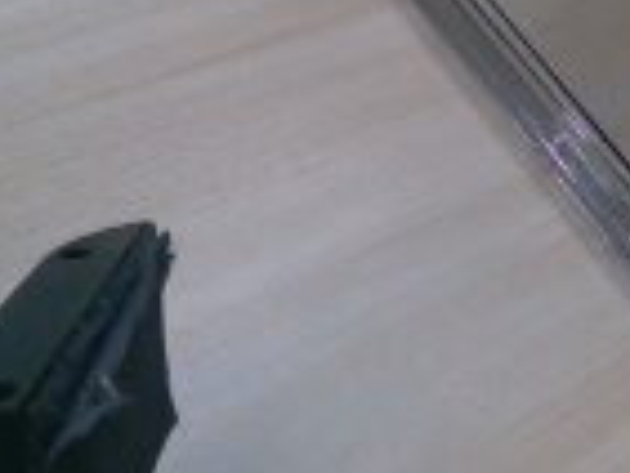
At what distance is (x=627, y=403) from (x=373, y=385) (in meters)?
0.046

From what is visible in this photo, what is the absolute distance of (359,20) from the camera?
0.642 ft

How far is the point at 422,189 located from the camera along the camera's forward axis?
17.8 cm

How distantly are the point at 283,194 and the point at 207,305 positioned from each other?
1.02 inches

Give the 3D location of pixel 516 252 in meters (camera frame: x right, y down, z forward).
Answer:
(0.037, 0.003, 0.176)

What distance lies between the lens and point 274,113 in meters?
0.178

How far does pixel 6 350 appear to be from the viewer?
7.8 cm

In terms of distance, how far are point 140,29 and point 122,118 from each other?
0.068ft

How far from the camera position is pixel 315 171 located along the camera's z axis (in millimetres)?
174

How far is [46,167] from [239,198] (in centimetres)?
3.2

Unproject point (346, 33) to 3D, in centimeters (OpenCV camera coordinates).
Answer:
(0.6, -4.0, 19.3)

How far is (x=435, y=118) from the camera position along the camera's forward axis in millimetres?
188

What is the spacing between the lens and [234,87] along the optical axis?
0.589 feet

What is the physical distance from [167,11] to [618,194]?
0.310ft

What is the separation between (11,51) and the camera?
0.563 feet

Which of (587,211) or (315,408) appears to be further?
(587,211)

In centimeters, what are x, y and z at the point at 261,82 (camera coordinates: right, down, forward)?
(-1.0, -2.9, 18.1)

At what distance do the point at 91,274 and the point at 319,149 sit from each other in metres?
0.091

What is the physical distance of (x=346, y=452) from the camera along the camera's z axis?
0.149 metres

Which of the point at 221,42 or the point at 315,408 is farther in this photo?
the point at 221,42
